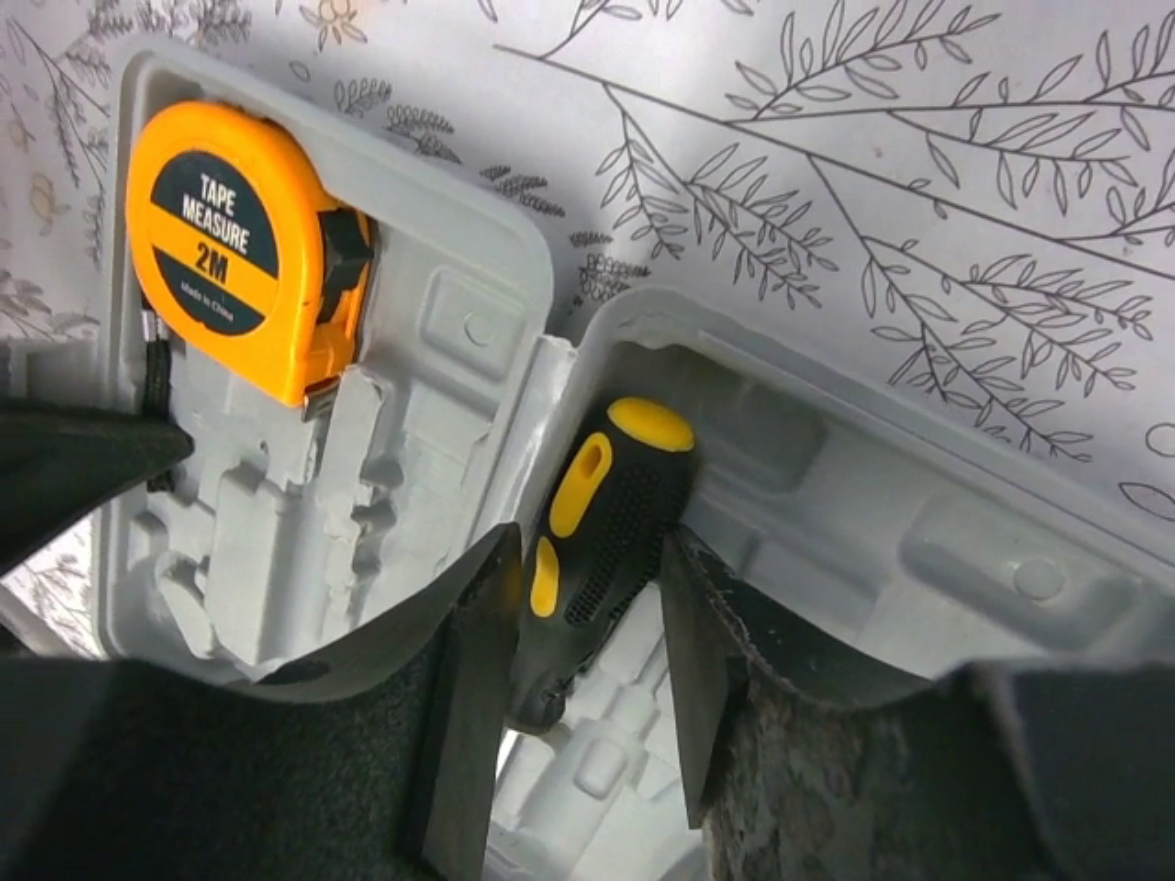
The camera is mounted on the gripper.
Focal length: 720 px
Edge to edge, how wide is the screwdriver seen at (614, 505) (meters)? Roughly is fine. 0.02
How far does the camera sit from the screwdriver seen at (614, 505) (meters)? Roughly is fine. 0.14
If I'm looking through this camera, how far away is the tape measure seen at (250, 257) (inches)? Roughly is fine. 6
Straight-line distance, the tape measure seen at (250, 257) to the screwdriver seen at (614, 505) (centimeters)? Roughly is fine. 10
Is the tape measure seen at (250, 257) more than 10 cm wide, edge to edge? no
